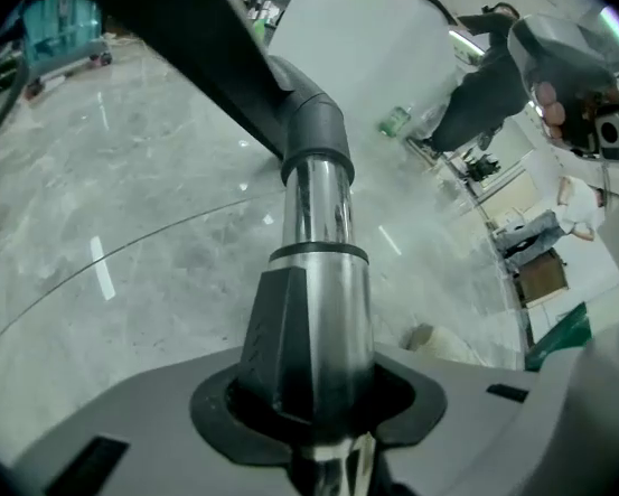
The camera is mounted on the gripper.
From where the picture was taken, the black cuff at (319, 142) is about 9.1 centimeters away.
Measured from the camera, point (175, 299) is 10.9 centimeters away.
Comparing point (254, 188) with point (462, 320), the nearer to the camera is point (254, 188).
